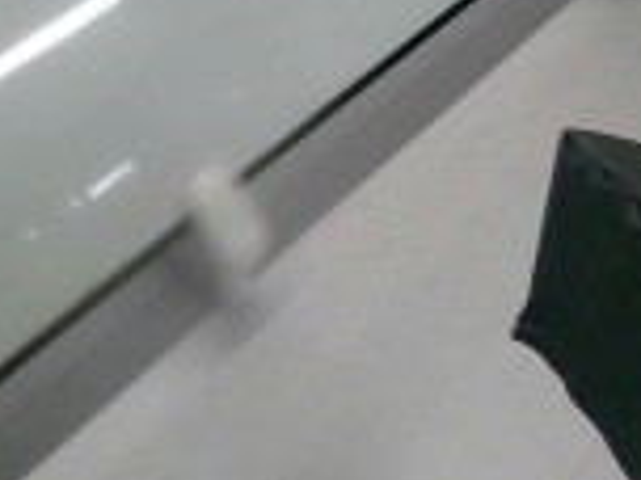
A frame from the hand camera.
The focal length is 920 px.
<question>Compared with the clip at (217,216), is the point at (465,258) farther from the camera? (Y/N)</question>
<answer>Y</answer>
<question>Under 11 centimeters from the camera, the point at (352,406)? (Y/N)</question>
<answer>N</answer>
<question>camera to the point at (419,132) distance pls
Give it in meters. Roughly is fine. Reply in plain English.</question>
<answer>The point at (419,132) has a depth from the camera of 0.25 meters.</answer>
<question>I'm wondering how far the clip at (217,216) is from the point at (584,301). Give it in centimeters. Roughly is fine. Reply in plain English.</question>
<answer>The estimated distance from the clip at (217,216) to the point at (584,301) is 10 centimeters.</answer>
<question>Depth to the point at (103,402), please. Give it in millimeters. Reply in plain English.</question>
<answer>Relative to the camera, the point at (103,402) sits at a depth of 191 millimeters.</answer>
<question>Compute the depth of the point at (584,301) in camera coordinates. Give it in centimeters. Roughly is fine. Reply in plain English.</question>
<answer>The distance from the camera to the point at (584,301) is 10 centimeters.</answer>
